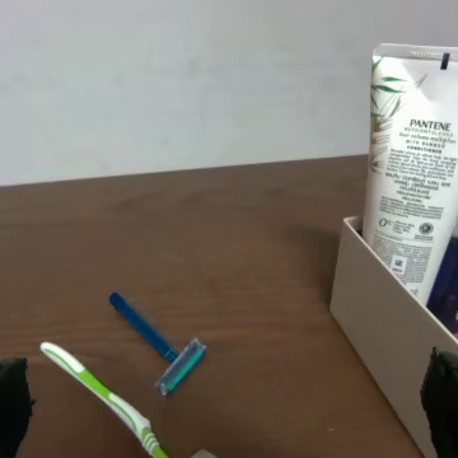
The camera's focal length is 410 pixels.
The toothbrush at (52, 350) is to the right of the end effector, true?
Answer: No.
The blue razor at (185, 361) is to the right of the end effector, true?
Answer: No.
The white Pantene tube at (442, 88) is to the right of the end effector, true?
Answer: Yes.
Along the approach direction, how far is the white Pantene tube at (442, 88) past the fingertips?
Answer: About 16.6 centimetres.
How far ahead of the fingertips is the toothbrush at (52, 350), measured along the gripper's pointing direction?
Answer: 16.7 centimetres from the fingertips.
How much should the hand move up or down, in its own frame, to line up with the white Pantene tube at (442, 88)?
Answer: Go 4.3 centimetres up.
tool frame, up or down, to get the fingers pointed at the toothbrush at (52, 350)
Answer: It's down in the gripper's frame.
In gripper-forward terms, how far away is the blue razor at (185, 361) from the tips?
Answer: Approx. 15.7 centimetres.
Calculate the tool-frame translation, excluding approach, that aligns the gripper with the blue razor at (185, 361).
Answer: Go 2.5 centimetres left and 14.7 centimetres down.
